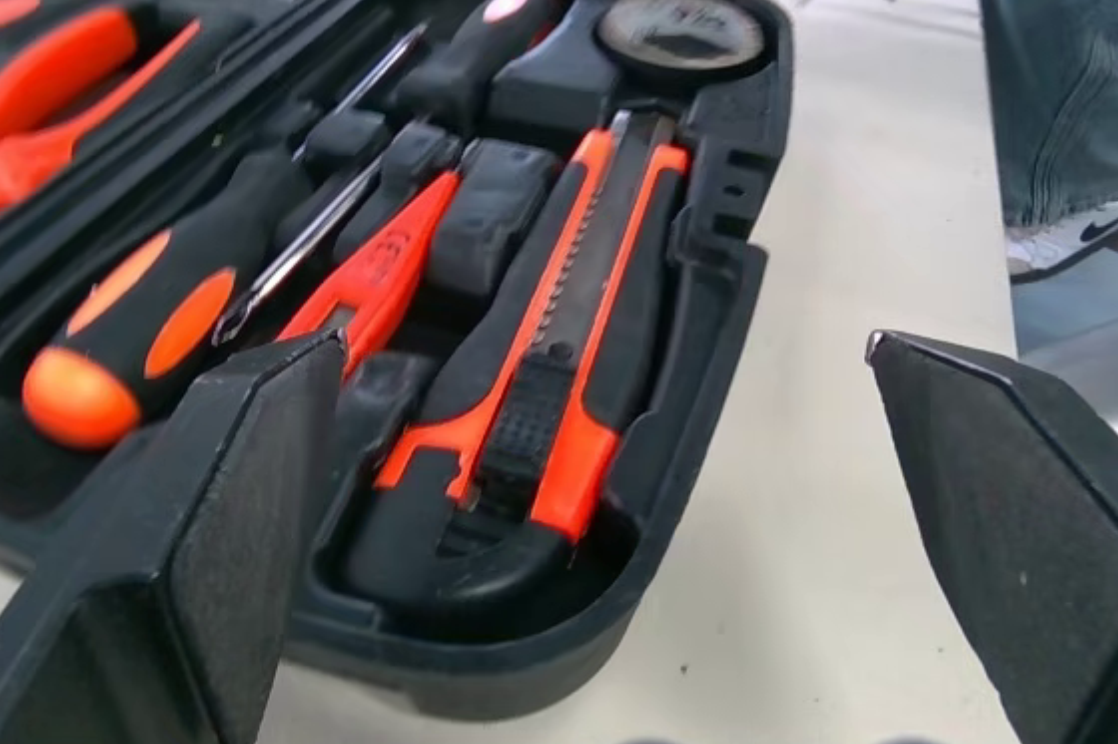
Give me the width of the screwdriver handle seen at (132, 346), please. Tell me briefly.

Around 2.3 cm across.

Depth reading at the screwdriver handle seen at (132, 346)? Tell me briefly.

The depth is 15.3 cm.

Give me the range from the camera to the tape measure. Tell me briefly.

Approximately 24.4 cm.

